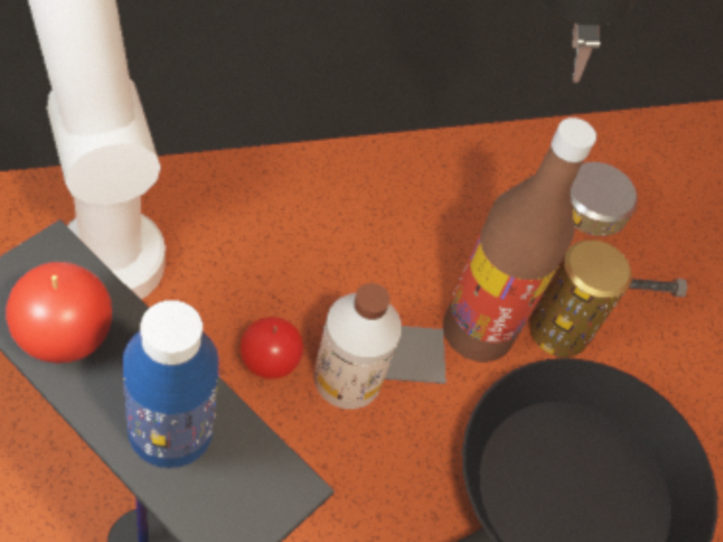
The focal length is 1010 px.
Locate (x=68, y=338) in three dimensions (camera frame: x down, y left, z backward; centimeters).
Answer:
(4.0, 17.2, -58.7)

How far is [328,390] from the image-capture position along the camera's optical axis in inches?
37.44

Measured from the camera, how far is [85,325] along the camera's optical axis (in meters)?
0.59

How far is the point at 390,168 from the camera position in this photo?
3.759ft

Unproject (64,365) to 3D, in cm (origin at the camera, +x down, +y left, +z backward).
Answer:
(5.9, 18.5, -62.3)

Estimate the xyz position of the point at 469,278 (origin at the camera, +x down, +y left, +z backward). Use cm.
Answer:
(0.8, -10.0, -94.7)

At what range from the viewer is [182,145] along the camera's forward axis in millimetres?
1903

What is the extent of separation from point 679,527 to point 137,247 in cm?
57.3

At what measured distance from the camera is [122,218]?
0.91 m

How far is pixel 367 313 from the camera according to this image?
861 millimetres

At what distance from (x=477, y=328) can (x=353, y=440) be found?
6.31 inches

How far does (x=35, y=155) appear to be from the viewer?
6.019 ft

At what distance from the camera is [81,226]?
92.6 cm

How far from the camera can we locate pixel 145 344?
51.1 cm
